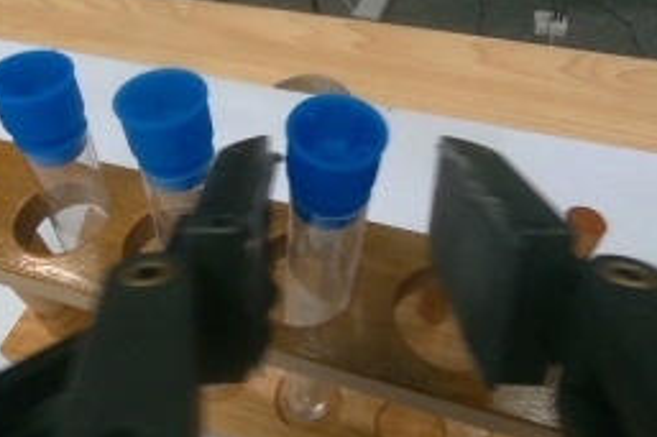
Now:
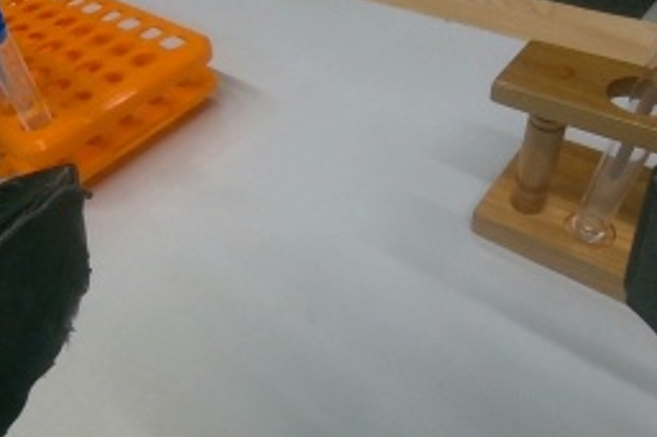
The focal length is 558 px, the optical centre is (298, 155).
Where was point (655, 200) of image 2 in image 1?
on the gripper
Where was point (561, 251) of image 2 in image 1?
hidden
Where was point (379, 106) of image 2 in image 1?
out of view
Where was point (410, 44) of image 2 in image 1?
hidden
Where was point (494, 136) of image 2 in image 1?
hidden
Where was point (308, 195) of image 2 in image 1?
out of view
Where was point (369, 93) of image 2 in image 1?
out of view
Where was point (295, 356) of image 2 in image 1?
out of view
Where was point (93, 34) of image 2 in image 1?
out of view
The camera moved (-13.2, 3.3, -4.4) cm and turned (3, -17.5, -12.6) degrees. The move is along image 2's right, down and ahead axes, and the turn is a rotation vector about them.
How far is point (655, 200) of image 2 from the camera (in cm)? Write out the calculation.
Match in image 1: it moves with the camera, so can't triangulate
Depth by eye ≈ 7.6 cm
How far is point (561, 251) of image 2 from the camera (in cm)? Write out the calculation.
Match in image 1: hidden, so can't triangulate
Depth by eye ≈ 22.8 cm
